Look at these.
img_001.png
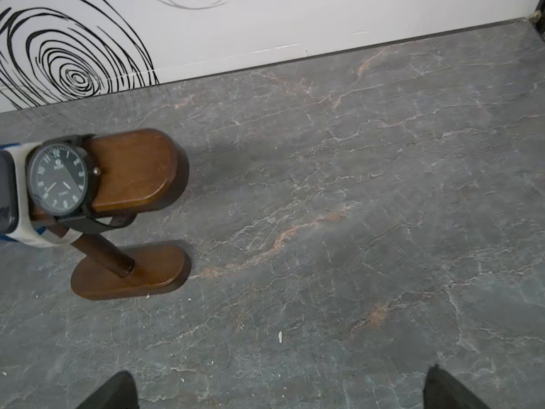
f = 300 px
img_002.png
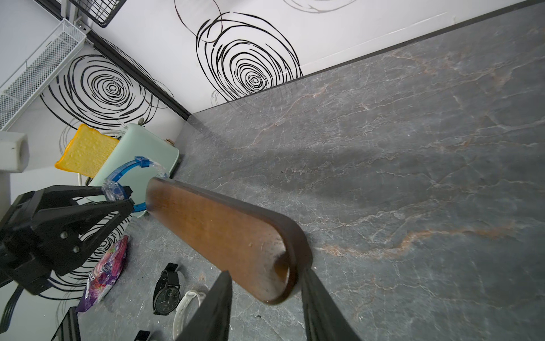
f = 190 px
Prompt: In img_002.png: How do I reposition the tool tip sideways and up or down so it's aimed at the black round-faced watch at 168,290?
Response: About 175 millimeters left and 239 millimeters down.

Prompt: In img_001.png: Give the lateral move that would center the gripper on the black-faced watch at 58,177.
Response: Roughly 130 millimeters left for the black-faced watch at 58,177.

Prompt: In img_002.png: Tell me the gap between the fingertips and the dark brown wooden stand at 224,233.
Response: Something like 48 millimeters.

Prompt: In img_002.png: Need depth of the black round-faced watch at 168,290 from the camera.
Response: It's 335 millimeters away.

